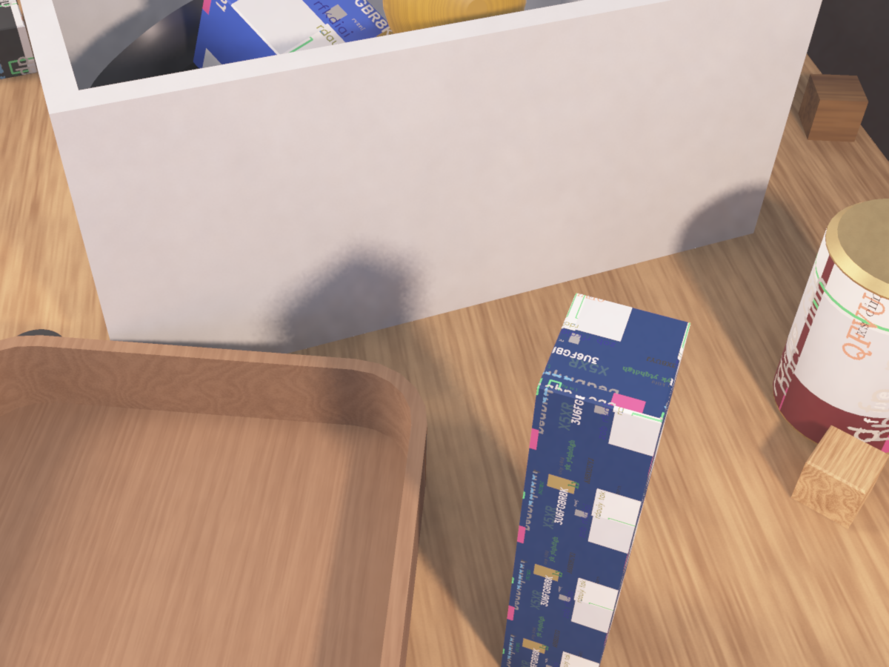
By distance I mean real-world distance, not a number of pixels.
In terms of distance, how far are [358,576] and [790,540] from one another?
20.1 cm

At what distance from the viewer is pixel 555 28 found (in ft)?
1.66

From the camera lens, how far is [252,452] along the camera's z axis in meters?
0.53

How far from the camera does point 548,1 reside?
79.7cm

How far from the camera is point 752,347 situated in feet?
1.96

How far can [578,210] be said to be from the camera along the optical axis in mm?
595

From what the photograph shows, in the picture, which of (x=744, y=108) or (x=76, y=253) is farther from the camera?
(x=76, y=253)

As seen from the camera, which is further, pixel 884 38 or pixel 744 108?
pixel 884 38

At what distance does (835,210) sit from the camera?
2.248ft

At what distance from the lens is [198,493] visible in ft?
1.69

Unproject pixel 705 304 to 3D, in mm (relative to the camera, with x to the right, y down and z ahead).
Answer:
(148, -16, 620)

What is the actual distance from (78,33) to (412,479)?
1.277ft

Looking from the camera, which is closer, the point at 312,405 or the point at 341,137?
the point at 341,137

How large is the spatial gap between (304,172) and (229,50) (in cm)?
11.7

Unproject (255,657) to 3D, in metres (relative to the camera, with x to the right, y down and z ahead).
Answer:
(-0.079, 0.135, 0.456)

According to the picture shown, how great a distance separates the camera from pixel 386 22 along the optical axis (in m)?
0.58

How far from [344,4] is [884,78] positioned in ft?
1.81

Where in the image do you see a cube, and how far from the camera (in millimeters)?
[833, 107], 720 millimeters
